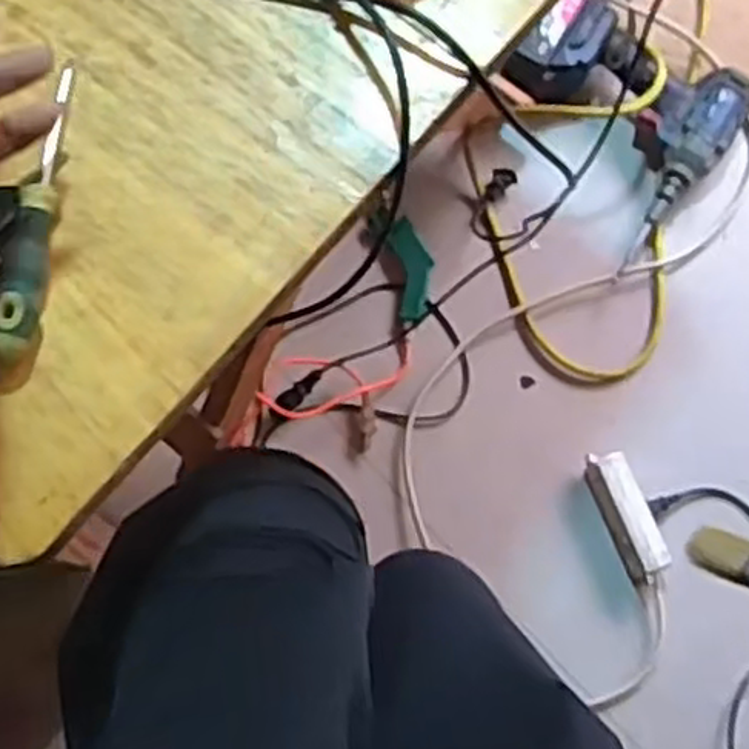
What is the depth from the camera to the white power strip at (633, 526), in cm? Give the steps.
Edges: (591, 453), (649, 582)
True size across the line of sight ~ 13.6 cm
Size in pixels = sqrt((649 - 591)**2 + (582 - 453)**2) = 141 px
Focal length ~ 1030 px
Depth = focal length * true size / size in pixels = 1030 * 13.6 / 141 = 99.3 cm
